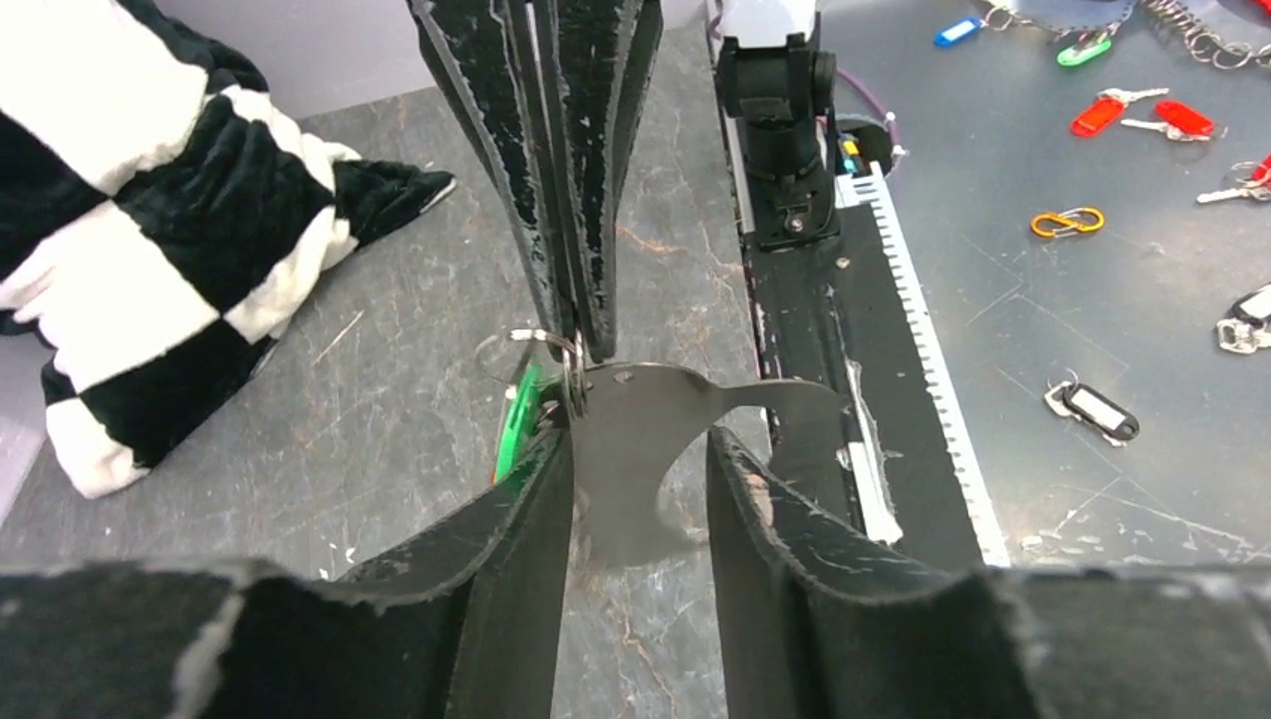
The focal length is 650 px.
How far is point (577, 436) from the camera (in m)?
0.14
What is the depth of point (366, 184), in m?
0.67
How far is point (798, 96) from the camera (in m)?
0.49
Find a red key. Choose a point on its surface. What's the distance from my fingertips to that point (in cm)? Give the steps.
Where the fingertips would meet: pixel (637, 443), depth ≈ 14.9 cm
Red key: pixel (1175, 113), depth ≈ 53.1 cm
Forward = object depth - fingertip depth = 53.1 - 14.9 = 38.2 cm
Right of the fingertips ≈ 44.1 cm
Down from the fingertips ≈ -22.5 cm
Distance = √(forward² + right² + down²) = √(38.2² + 44.1² + (-22.5)²) = 62.5 cm
